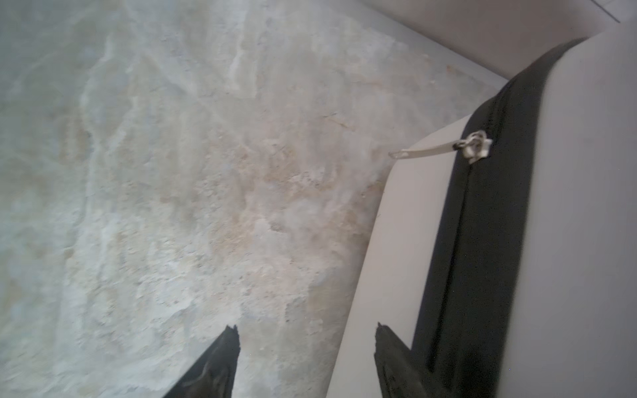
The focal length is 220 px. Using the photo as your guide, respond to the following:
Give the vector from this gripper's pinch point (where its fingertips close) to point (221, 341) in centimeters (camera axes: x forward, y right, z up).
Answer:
(-1.1, -3.1, 0.6)

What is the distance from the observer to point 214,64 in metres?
0.168

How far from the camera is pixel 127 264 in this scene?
5.74 inches

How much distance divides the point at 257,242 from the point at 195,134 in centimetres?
8.7

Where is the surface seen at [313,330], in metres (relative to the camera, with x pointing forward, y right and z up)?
(0.184, 0.004, -0.092)

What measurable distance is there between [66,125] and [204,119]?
0.260ft

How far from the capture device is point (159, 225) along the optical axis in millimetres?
152

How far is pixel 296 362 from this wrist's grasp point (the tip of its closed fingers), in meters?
0.106

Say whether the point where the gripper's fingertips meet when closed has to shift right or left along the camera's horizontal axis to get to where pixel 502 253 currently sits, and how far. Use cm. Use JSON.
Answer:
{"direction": "right", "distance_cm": 7.4}

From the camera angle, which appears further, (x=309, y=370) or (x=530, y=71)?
(x=309, y=370)

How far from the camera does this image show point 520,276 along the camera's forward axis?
7.8 cm

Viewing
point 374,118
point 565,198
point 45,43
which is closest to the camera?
point 565,198

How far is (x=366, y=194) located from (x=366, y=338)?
110 millimetres

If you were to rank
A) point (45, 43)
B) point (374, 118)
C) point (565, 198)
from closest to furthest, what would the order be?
point (565, 198), point (45, 43), point (374, 118)

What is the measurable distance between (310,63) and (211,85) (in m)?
0.085

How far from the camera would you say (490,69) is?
0.921 ft

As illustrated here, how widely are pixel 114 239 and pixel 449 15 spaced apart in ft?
1.209

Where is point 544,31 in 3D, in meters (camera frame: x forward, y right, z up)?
(0.247, 0.262, 0.186)

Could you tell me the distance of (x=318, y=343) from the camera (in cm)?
18.5

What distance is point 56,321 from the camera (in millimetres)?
133

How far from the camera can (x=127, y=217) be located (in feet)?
0.481

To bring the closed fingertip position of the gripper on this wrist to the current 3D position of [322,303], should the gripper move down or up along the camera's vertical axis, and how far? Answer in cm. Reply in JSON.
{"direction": "down", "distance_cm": 2.2}

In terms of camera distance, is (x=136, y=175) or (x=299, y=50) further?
(x=299, y=50)

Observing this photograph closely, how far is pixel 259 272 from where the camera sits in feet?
0.565

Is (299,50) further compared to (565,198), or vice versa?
(299,50)

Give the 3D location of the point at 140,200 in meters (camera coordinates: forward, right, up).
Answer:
(0.149, -0.112, 0.007)

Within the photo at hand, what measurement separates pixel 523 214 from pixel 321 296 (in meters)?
0.142
